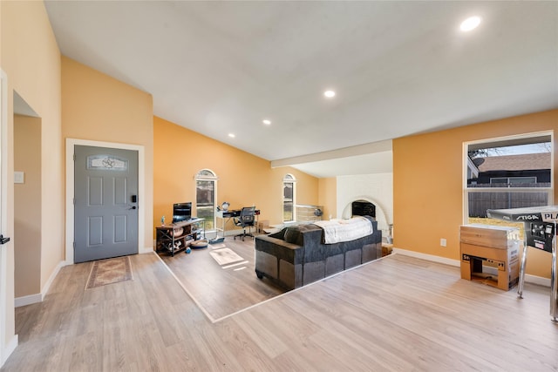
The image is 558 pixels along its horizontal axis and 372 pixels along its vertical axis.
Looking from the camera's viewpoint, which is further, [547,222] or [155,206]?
[155,206]

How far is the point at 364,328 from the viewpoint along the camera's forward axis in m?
2.02

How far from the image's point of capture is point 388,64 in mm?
2562

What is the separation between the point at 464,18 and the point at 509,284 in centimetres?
315

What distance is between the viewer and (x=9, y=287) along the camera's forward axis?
1723mm

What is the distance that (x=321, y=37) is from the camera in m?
2.32

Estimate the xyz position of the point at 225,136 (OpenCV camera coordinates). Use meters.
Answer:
(-1.48, -1.37, 6.19)

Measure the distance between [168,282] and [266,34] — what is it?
128 inches

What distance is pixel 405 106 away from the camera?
3.35m

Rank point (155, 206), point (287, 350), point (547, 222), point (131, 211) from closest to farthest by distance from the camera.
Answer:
point (287, 350) < point (547, 222) < point (131, 211) < point (155, 206)

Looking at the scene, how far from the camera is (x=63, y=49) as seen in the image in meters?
3.42

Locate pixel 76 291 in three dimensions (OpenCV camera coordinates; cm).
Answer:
(-245, 128, 271)

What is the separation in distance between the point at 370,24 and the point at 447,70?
3.75 feet

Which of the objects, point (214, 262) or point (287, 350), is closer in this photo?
point (287, 350)

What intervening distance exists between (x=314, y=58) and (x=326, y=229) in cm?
221

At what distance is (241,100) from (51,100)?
2610mm

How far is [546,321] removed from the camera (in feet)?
6.99

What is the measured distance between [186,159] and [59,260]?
3.32 m

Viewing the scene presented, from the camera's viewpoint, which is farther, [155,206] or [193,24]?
[155,206]

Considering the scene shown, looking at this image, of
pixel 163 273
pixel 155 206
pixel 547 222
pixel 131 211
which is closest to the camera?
pixel 547 222

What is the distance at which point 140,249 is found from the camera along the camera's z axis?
13.8 feet

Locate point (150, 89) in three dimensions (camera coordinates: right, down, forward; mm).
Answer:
(-2407, -1811, 4195)

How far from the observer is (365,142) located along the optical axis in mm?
4879
